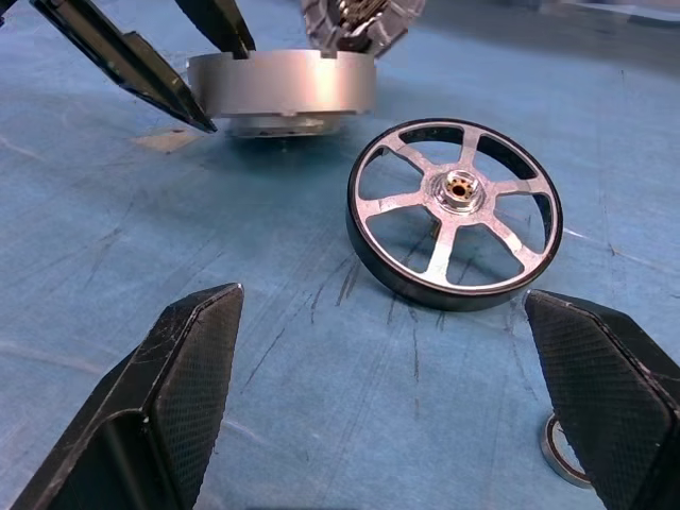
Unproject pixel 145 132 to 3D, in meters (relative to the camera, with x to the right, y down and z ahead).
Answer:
(-0.108, -0.071, 0.233)

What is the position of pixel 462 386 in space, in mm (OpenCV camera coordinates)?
(41, 42, 137)

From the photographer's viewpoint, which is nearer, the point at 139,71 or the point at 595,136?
the point at 139,71

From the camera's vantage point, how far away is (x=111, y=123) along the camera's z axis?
239 mm

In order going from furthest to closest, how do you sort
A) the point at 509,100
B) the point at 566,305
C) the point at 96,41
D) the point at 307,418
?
the point at 509,100
the point at 96,41
the point at 307,418
the point at 566,305

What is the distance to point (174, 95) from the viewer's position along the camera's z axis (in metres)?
0.176

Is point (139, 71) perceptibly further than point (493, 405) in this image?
Yes

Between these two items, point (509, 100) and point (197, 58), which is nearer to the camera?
point (197, 58)

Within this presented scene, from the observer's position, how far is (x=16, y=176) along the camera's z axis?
0.658 feet

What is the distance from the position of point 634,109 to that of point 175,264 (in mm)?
336

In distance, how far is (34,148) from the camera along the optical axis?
21.8 centimetres

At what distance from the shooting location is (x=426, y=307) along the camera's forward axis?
0.159m

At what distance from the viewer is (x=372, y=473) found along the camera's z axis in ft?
0.380

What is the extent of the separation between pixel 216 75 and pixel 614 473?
0.189 m

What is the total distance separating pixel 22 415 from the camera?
12.2 cm

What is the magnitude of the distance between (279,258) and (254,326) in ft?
0.112

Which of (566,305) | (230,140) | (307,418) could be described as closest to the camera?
(566,305)

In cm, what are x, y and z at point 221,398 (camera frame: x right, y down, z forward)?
(-2.4, 2.9, 8.5)

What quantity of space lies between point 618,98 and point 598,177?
0.135 metres

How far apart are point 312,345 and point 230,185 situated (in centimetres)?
9.9

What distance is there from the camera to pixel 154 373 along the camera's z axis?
63 millimetres

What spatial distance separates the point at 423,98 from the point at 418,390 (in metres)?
0.220

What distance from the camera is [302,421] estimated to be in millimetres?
125
